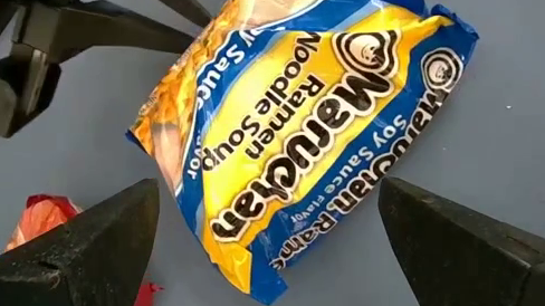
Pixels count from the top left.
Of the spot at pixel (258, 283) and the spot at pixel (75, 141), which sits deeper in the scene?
the spot at pixel (75, 141)
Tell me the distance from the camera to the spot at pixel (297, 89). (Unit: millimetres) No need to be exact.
about 130 millimetres
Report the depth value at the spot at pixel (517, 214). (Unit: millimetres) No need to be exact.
about 118 millimetres
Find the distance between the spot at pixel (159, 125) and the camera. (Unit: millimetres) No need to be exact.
about 159 millimetres
